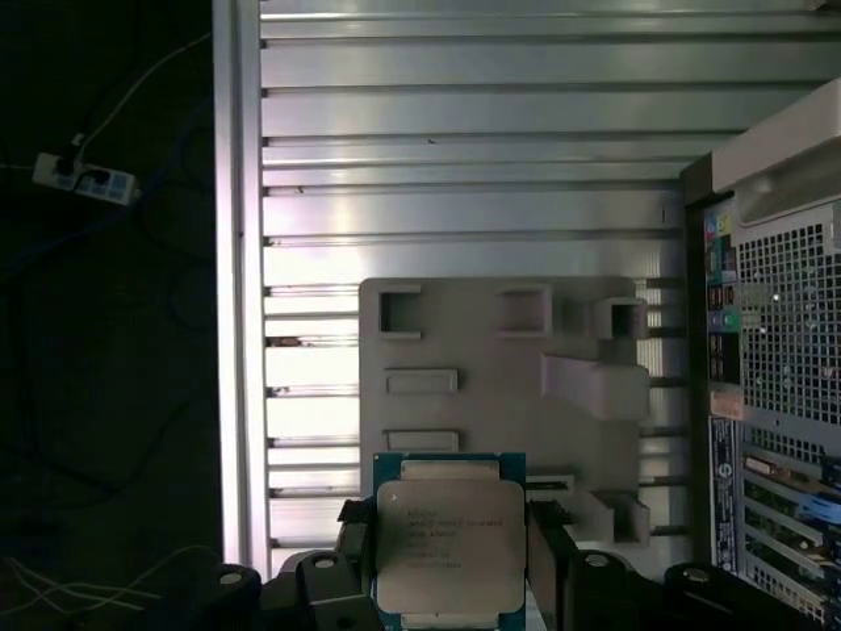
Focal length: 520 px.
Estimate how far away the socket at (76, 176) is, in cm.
121.3
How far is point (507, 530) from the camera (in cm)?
14.3
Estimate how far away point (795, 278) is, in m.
0.306
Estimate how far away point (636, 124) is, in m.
0.416
